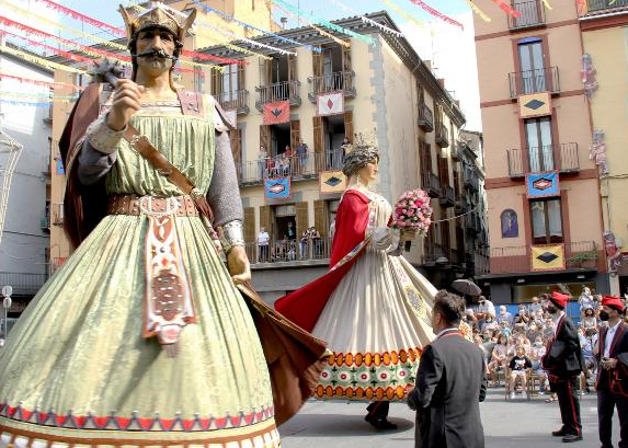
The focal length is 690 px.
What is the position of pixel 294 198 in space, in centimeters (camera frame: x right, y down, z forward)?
(-80, -102, 2799)

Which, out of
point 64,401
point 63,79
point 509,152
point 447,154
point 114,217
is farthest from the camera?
point 447,154

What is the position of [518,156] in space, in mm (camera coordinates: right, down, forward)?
(7815, -2593, 26527)

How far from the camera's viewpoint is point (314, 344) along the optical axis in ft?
12.1

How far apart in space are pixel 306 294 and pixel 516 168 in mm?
20874

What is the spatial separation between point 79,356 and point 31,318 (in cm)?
34

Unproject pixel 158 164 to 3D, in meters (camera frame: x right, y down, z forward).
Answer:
(-0.73, -0.28, 3.20)

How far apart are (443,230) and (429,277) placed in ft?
11.4

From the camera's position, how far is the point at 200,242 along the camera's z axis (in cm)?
321

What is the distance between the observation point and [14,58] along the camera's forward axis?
32557mm

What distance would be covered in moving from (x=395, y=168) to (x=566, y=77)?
715 cm

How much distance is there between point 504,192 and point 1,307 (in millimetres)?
22900

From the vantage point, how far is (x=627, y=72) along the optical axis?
25.2 meters

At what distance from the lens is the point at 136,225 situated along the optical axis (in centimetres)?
314

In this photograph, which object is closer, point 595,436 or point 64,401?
point 64,401

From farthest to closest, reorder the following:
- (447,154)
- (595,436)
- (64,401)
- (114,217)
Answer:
(447,154)
(595,436)
(114,217)
(64,401)

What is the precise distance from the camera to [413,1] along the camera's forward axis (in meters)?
12.3

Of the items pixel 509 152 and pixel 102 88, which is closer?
pixel 102 88

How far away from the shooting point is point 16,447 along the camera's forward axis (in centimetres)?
252

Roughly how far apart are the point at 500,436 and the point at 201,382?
5.39m

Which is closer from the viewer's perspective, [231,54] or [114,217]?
[114,217]

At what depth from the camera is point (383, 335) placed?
677 cm

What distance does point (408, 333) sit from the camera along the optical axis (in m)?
6.79
